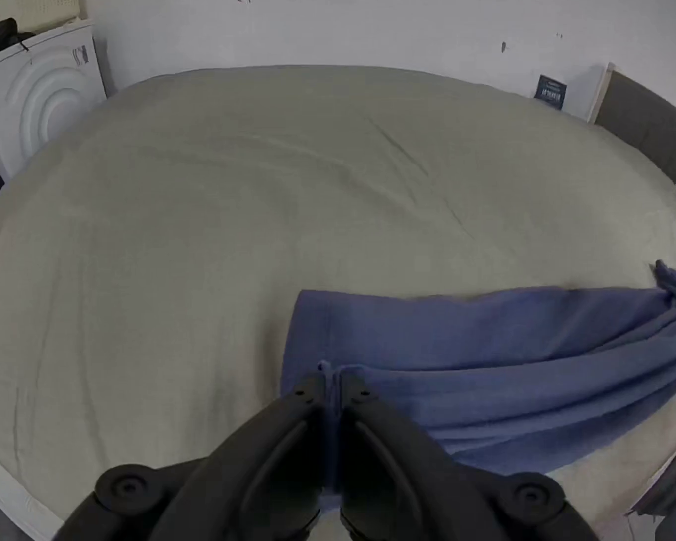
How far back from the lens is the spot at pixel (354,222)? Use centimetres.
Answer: I'd say 23.6 centimetres.
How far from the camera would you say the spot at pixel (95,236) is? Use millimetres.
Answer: About 213 millimetres.
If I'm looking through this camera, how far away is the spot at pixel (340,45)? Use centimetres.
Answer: Its depth is about 77.6 centimetres.
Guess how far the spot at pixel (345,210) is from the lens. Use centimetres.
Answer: Its depth is about 24.6 centimetres.
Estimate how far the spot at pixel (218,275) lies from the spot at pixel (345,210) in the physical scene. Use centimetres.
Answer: Best guess: 12.2 centimetres.
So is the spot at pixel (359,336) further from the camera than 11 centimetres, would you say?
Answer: yes
